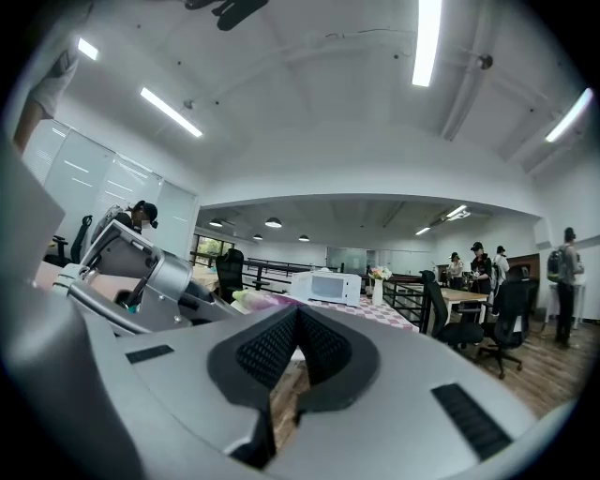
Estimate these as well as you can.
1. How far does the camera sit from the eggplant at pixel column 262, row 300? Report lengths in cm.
~19.5 cm
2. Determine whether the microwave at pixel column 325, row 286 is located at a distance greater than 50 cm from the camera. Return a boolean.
True
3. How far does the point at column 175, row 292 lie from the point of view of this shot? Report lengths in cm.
~8.5 cm
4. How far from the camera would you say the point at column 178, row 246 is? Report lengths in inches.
~101.9 in
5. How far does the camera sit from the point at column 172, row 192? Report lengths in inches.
~93.8 in
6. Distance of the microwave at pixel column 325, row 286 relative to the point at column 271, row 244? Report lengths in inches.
~230.0 in
